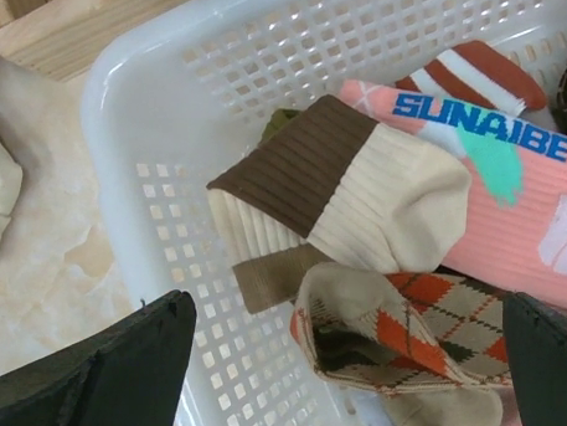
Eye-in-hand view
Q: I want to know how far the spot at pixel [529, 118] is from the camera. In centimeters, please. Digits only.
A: 26.3
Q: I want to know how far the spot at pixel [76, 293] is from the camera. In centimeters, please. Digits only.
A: 36.4
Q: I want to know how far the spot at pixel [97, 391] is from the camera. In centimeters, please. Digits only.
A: 9.6
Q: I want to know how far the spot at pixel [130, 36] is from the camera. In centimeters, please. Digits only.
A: 24.5
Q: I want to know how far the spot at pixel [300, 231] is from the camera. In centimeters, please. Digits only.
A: 27.1
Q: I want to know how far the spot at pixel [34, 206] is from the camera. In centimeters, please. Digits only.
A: 37.2
